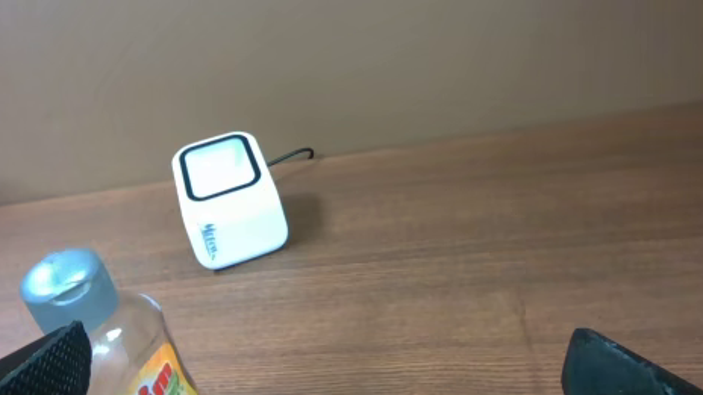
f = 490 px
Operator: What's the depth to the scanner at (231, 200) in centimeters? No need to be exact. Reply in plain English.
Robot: About 45 cm.
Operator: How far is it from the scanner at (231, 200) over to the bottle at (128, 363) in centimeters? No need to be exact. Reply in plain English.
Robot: Looks like 25 cm.
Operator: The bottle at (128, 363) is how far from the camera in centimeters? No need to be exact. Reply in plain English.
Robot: I'd estimate 20 cm.
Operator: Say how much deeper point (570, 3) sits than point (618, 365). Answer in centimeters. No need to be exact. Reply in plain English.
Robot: That's about 46 cm.
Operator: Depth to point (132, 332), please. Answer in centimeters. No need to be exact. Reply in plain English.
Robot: Approximately 21 cm.
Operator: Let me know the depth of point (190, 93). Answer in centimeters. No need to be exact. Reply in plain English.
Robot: 61 cm or so.
